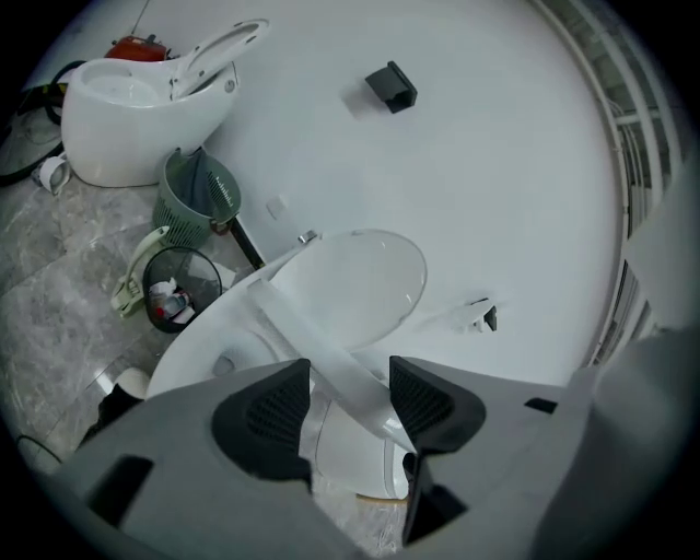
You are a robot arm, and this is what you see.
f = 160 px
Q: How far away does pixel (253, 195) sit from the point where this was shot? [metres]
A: 0.742 metres.
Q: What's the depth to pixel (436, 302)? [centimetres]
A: 80.2 centimetres.
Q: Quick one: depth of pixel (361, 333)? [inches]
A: 19.6 inches.
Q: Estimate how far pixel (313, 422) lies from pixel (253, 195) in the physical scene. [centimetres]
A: 135.5 centimetres.
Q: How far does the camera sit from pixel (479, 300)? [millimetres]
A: 748 millimetres.
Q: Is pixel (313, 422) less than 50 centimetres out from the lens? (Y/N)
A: N.
